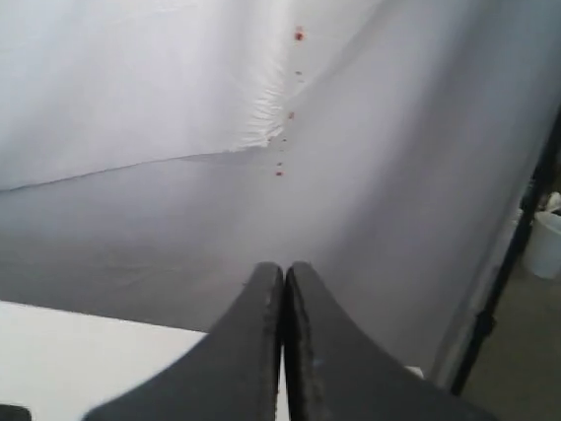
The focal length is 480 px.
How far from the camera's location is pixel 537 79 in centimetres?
83.3

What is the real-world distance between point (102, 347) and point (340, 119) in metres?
0.526

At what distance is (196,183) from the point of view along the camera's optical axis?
2.925 ft

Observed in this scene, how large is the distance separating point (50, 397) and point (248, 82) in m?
0.526

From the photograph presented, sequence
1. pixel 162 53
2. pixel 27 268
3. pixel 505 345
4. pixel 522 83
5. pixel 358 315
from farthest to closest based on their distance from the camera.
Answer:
pixel 505 345
pixel 358 315
pixel 27 268
pixel 522 83
pixel 162 53

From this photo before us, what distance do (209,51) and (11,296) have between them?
24.83 inches

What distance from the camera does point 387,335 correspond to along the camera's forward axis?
110.7cm

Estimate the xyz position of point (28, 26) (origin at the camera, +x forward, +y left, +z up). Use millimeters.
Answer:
(737, 387, 283)

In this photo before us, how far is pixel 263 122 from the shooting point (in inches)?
32.35

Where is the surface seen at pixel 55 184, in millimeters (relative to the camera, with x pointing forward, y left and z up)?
(868, 400, 46)

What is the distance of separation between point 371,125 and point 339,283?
34.3 centimetres

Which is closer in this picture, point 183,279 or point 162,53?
point 162,53

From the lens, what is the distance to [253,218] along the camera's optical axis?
3.066 feet

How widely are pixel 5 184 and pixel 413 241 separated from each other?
0.770 metres

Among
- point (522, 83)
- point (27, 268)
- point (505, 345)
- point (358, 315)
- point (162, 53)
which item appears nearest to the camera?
point (162, 53)

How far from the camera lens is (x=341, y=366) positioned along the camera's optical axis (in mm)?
72

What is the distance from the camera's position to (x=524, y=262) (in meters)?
2.830

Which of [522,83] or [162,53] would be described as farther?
[522,83]

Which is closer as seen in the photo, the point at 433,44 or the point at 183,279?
the point at 433,44

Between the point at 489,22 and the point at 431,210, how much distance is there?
13.95 inches

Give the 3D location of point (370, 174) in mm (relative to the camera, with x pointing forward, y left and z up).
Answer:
(912, -169, 69)

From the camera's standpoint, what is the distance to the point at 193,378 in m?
0.067

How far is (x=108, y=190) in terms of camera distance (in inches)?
34.73
